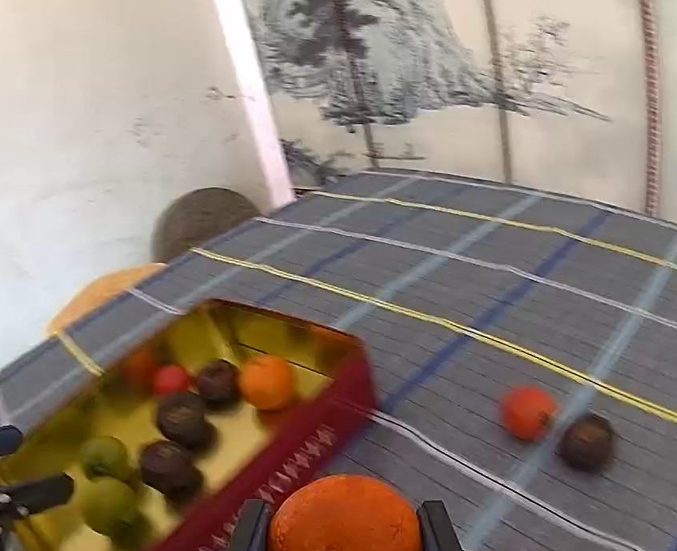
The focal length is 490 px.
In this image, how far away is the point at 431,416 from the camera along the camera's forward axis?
30.3cm

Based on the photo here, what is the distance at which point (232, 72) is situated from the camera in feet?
6.014

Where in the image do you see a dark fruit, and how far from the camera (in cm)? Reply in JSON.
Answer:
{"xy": [586, 440], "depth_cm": 23.4}

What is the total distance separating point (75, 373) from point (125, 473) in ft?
0.686

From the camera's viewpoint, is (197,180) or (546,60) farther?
(197,180)

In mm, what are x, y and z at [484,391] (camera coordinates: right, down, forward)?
(99, 75, 314)

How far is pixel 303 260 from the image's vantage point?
1.842ft

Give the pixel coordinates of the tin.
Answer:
[218, 541]

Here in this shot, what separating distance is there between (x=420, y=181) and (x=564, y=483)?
1.899 feet

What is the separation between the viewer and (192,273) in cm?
60.5

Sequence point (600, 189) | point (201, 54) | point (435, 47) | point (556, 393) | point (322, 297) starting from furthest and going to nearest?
1. point (201, 54)
2. point (435, 47)
3. point (600, 189)
4. point (322, 297)
5. point (556, 393)

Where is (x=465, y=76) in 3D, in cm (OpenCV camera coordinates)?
(32.6, -54.1, 120.6)

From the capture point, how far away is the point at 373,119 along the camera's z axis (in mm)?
1520

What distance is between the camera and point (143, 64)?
159.5 cm

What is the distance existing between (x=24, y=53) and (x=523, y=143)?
5.125 feet

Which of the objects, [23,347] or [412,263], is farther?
[23,347]

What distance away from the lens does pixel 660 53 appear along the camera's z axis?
653mm

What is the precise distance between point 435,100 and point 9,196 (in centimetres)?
137.5

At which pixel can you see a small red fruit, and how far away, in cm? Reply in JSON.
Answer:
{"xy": [526, 412], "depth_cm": 25.9}

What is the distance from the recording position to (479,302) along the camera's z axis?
413 mm
